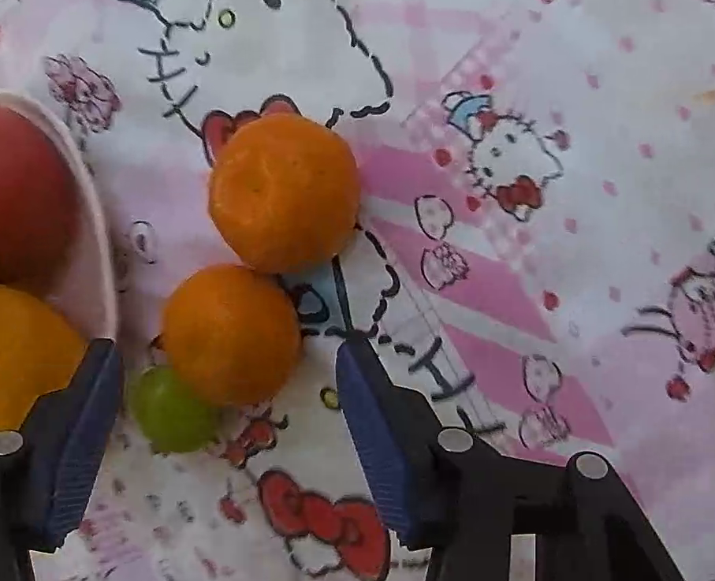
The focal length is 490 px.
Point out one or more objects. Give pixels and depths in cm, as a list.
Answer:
- small green fruit [171, 411]: 15.4 cm

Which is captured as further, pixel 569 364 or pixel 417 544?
pixel 569 364

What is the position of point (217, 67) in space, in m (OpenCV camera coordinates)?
(-0.048, -0.081, 0.157)

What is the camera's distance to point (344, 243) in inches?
5.45

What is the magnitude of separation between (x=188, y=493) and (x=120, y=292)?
9.1 cm

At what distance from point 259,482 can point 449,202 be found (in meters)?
0.121

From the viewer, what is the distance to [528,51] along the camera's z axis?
0.382 ft

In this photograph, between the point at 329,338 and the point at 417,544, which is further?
the point at 329,338

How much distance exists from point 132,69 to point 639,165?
185 mm

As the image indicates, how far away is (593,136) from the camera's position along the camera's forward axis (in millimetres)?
115

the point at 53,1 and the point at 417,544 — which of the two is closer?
the point at 417,544

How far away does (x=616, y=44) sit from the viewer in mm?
106

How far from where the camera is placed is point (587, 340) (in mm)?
125

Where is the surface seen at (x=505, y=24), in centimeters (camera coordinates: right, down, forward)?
(4.6, -7.1, 11.7)

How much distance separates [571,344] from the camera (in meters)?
0.126

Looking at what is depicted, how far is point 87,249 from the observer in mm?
181

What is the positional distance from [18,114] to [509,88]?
186mm

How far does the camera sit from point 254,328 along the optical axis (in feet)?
0.438
